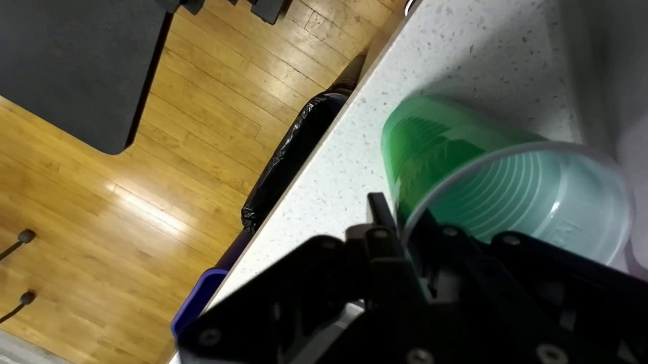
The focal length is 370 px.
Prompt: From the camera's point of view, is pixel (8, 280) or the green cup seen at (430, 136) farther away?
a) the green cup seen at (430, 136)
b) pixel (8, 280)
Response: b

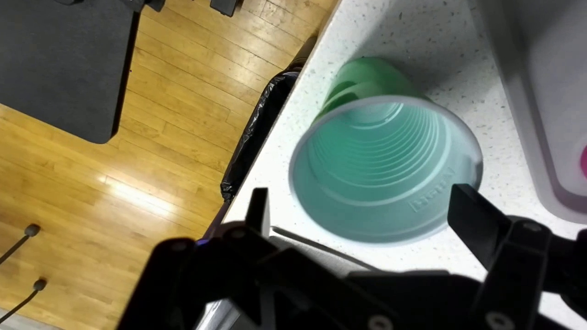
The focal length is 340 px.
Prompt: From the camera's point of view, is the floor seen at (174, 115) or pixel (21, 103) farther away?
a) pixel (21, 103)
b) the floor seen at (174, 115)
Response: b

